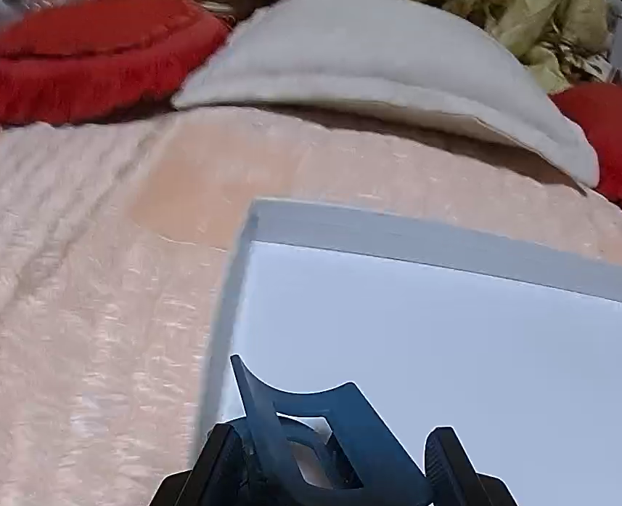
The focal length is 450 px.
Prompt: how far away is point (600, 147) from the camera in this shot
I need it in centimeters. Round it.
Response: 47 centimeters

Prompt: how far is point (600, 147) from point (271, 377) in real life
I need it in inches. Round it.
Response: 20 inches

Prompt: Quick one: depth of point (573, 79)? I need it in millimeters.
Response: 886 millimeters

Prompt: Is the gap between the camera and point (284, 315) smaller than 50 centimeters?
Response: Yes

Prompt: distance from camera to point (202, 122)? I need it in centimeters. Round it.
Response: 38 centimeters

